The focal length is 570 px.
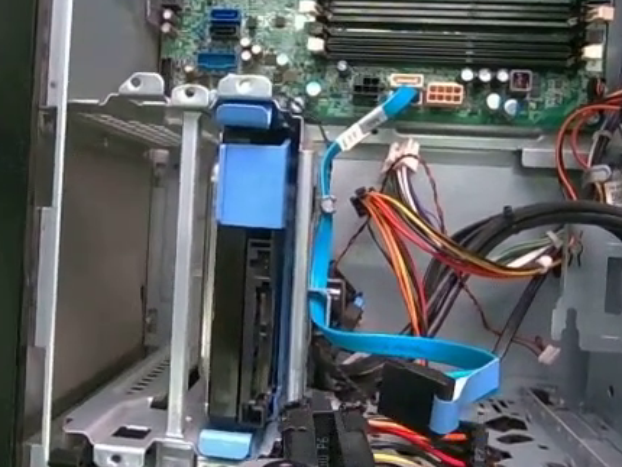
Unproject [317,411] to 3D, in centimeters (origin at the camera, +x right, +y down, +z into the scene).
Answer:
(0.2, 4.9, 16.1)

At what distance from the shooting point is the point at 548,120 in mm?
315

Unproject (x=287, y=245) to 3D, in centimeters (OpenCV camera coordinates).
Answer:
(-0.8, 0.4, 19.4)

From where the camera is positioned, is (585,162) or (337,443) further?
(585,162)

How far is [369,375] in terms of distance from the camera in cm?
27.1

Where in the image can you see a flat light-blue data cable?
(324, 243)

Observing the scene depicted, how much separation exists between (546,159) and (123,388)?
0.247m

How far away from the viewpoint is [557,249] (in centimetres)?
28.0

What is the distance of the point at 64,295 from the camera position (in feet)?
0.746

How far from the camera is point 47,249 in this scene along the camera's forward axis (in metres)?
0.177

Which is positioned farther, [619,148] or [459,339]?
[459,339]

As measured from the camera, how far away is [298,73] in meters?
0.320

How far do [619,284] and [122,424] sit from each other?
22.8 cm

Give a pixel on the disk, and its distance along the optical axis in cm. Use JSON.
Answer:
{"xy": [248, 323], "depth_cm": 18.9}

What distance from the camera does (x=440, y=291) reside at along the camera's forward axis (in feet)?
0.901

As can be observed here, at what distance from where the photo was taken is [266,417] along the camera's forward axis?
19.3 centimetres

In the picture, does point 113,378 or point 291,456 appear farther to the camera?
point 113,378

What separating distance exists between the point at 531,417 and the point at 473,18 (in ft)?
0.697

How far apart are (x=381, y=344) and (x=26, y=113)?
153 millimetres
